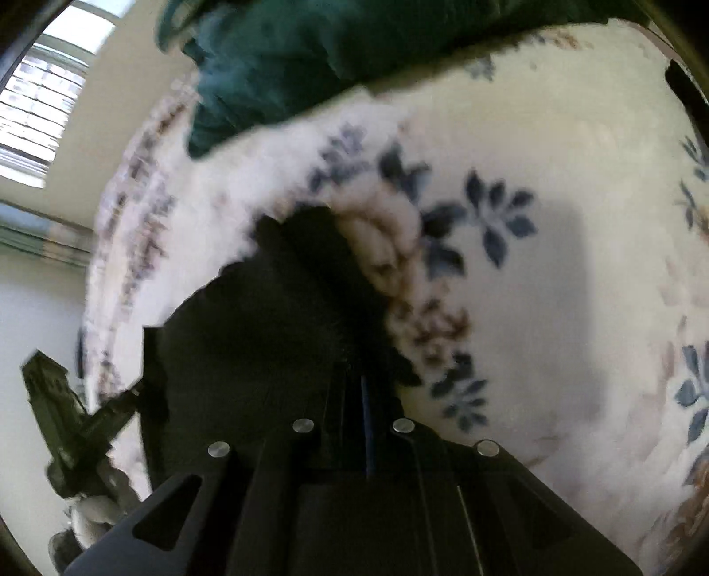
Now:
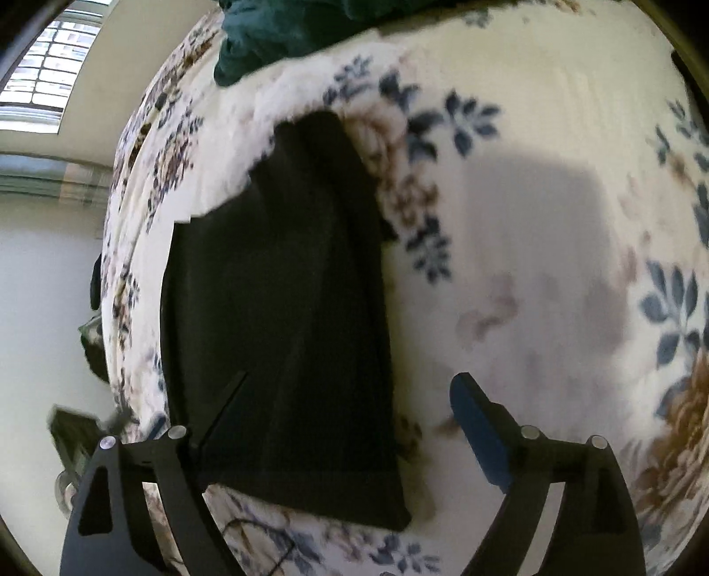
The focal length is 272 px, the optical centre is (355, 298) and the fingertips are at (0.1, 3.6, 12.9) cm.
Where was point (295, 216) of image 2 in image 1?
[287, 350]
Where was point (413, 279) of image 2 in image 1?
[442, 429]
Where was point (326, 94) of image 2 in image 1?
[311, 176]
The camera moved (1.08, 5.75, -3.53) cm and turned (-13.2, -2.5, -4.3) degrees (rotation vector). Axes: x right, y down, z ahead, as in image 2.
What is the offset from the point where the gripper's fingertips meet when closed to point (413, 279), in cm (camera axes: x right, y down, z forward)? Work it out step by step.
Same point in image 1: (442, 429)
Lens distortion: too large to triangulate
Estimated depth ≈ 18.0 cm
Right of the camera = (x - centre x) * depth / focal length = (413 - 355) * 18.0 / 272 = 3.8 cm
Down from the camera = (y - centre y) * depth / focal length = (279 - 298) * 18.0 / 272 = -1.3 cm
Offset = (right, down, depth) - fingertips = (3.8, -1.3, 18.0) - (0.1, 3.6, 12.9) = (3.7, -4.9, 5.1) cm
Between the fingers? no
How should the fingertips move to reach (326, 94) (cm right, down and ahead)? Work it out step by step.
Same point in image 1: (311, 176)
Lens distortion: too large to triangulate
Estimated depth ≈ 21.4 cm
Right of the camera ≈ -2.9 cm
Down from the camera ≈ -20.4 cm
Offset = (right, down, depth) - fingertips = (-2.9, -20.4, 21.4) - (0.1, 3.6, 12.9) = (-3.0, -24.0, 8.5) cm
Between the fingers? no
